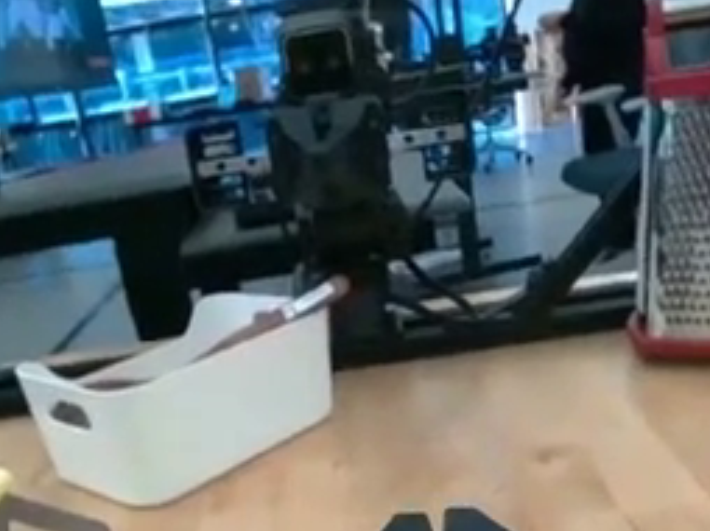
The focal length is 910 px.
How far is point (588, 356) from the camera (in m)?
0.700
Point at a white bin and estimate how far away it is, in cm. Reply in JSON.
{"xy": [146, 440], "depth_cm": 54.8}
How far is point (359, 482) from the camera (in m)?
0.556
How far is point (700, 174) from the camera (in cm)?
62.0
